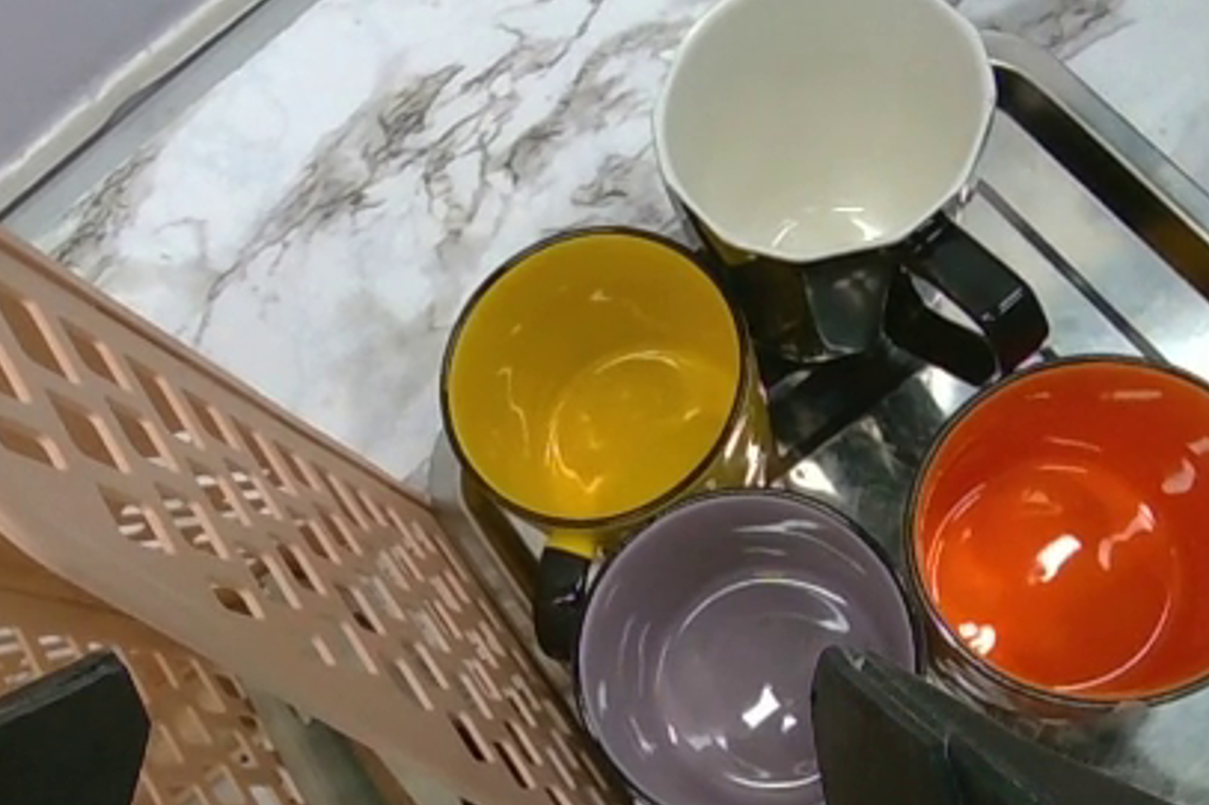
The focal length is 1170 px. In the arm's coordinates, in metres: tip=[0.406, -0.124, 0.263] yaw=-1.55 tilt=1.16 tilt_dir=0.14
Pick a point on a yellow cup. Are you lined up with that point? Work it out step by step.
Yellow cup: at (595, 384)
Spot straight below the gripper: (700, 775)
Error right in the picture ≈ -0.032 m
Error up in the picture ≈ 0.134 m
Picture right, in the arm's axes = (cos(yaw), sin(yaw)) = (cos(-1.55), sin(-1.55)) = (0.021, -1.000)
Picture up, in the arm's axes = (-sin(yaw), cos(yaw)) = (1.000, 0.021)
Move = error right × picture right + error up × picture up = -0.032 × (0.021, -1.000) + 0.134 × (1.000, 0.021) = (0.133, 0.035) m
Goal = tip + move = (0.406, -0.124) + (0.133, 0.035) = (0.539, -0.089) m
Length of the move = √(0.133² + 0.035²) = 0.138 m
Lined up (within 0.02 m)? 0.138 ≥ 0.02, so no
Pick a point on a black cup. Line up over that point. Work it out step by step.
Black cup: at (818, 117)
Spot straight below the gripper: (700, 775)
Error right in the picture ≈ 0.048 m
Error up in the picture ≈ 0.167 m
Picture right, in the arm's axes = (cos(yaw), sin(yaw)) = (cos(-1.55), sin(-1.55)) = (0.021, -1.000)
Picture up, in the arm's axes = (-sin(yaw), cos(yaw)) = (1.000, 0.021)
Move = error right × picture right + error up × picture up = 0.048 × (0.021, -1.000) + 0.167 × (1.000, 0.021) = (0.168, -0.044) m
Goal = tip + move = (0.406, -0.124) + (0.168, -0.044) = (0.574, -0.168) m
Length of the move = √(0.168² + (-0.044)²) = 0.174 m
Lined up before moving (within 0.02 m)? 0.174 ≥ 0.02, so no
